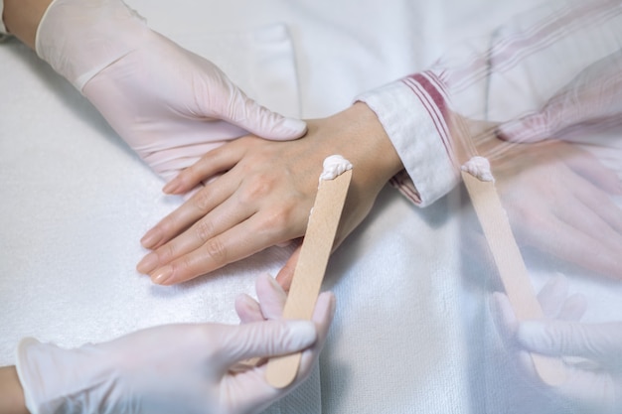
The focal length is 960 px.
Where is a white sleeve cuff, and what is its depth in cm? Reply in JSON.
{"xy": [414, 140], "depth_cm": 68.4}
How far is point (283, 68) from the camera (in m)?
0.748
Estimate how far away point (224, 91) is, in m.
0.671
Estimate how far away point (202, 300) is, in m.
0.637
